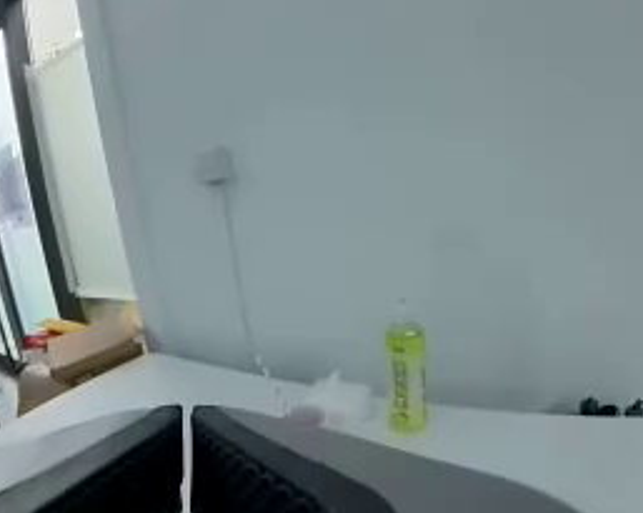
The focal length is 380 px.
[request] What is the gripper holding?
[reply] Nothing
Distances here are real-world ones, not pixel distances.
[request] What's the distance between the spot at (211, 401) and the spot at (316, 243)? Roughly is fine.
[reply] 40 centimeters
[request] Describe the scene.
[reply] A white table stands against a plain pale wall, with a bottle and a crumpled white item on it. A cable hangs down from a white fitting on the wall. On the left are a window and some cardboard boxes, and dark gripper fingers show at the bottom.
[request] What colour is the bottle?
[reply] Yellow-green
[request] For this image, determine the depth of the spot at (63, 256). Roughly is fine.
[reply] 158 centimeters
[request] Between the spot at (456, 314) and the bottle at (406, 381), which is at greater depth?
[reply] The spot at (456, 314)
